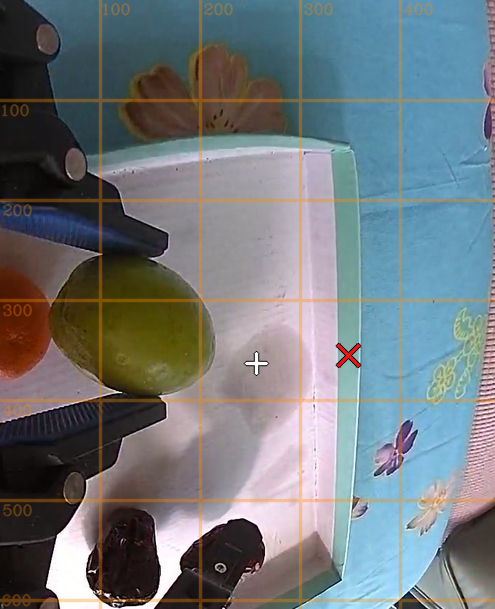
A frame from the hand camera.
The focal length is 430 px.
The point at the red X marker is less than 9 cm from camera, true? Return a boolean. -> false
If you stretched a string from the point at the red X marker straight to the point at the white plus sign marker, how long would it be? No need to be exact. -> about 4 cm
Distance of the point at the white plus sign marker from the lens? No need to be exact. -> about 20 cm
